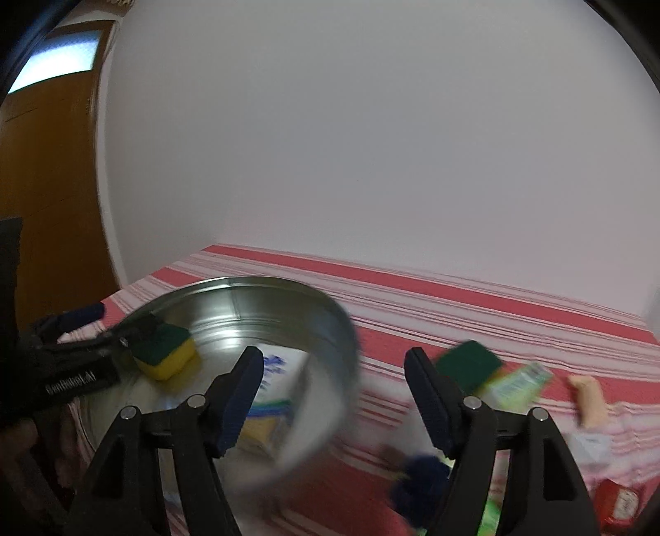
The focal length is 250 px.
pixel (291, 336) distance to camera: 30 cm
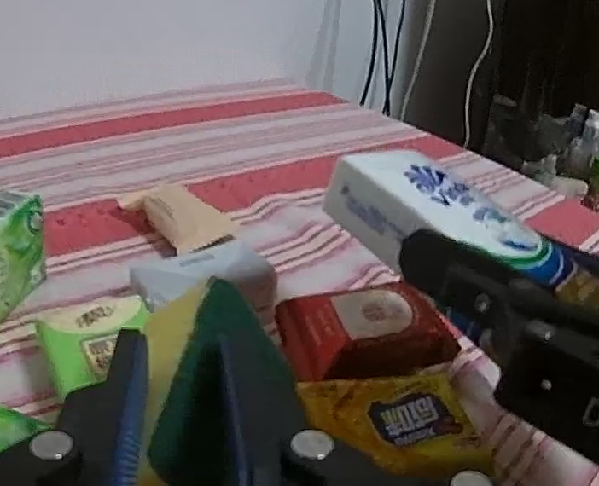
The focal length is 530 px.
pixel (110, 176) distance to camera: 39 cm
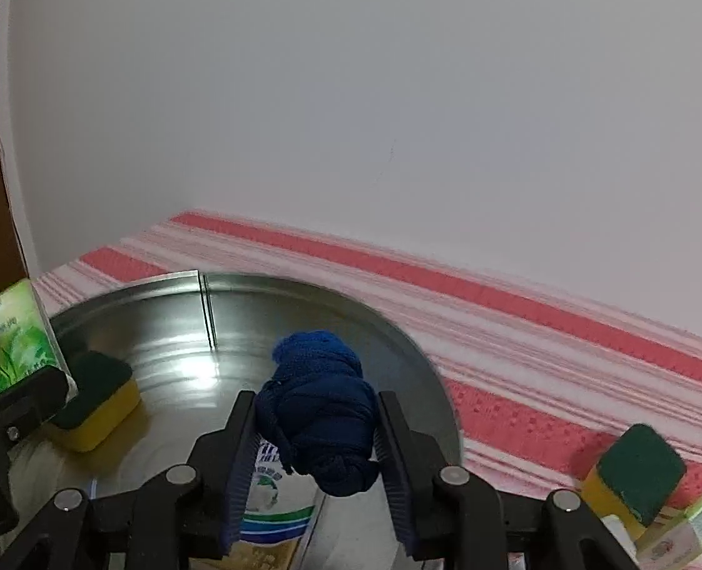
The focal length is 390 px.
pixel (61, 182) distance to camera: 91 cm
